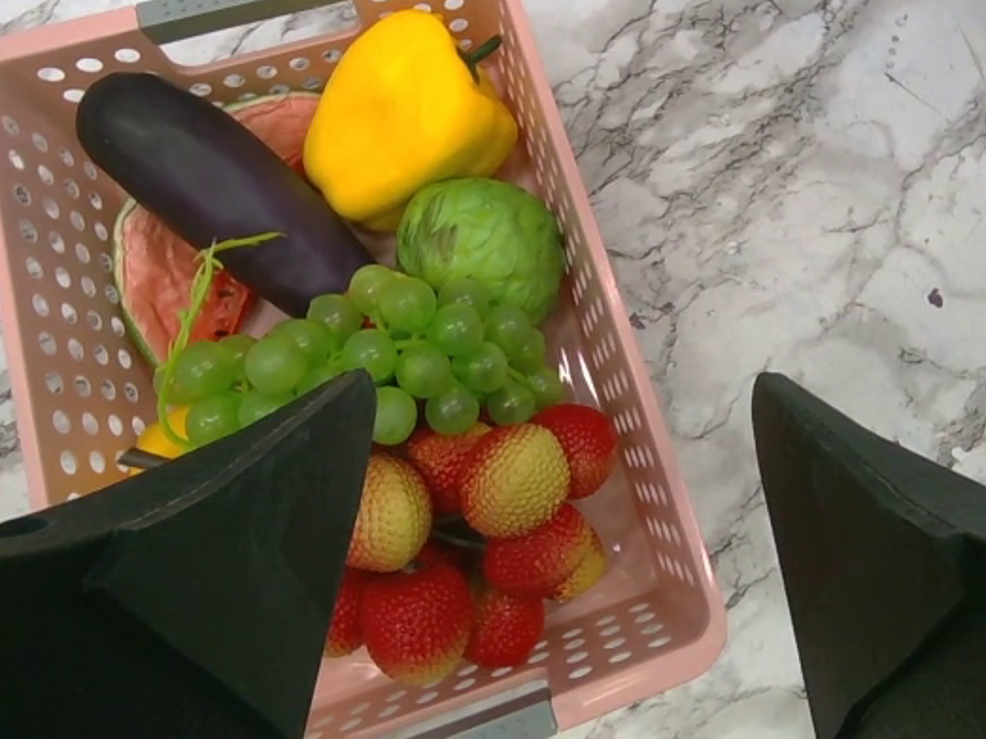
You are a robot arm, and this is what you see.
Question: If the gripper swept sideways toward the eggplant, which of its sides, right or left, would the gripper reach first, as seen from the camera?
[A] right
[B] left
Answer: A

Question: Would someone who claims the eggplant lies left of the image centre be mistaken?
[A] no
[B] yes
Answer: A

